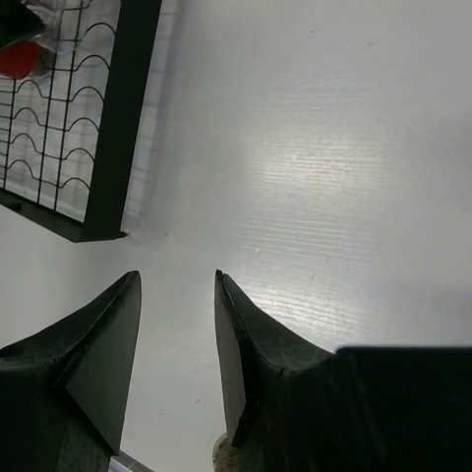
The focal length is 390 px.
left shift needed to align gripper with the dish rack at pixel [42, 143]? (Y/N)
Y
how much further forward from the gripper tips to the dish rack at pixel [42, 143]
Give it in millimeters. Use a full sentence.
The fingertips would draw even with the dish rack at pixel [42, 143] after a forward move of 332 millimeters.
